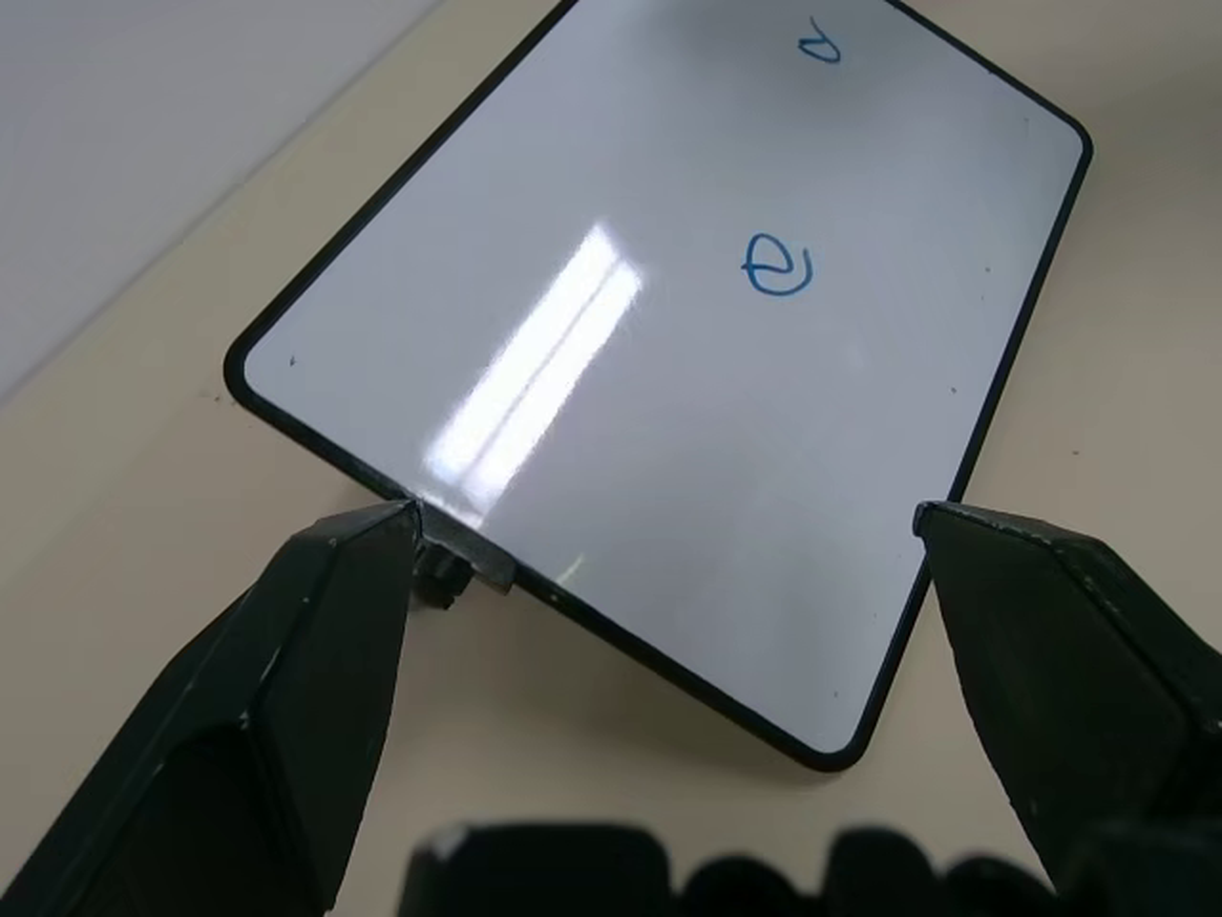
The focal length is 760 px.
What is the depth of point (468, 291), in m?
0.194
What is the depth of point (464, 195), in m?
0.202
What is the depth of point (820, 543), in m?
0.201
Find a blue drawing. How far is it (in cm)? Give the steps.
Pixel: (753, 266)
Edge pixels: (748, 256), (810, 281)
Apparent size = √((810 - 748)² + (281 - 256)²) = 67 px
True size ≈ 2.1 cm
Distance = focal length · true size / apparent size = 760 · 2.1 / 67 = 23.8 cm
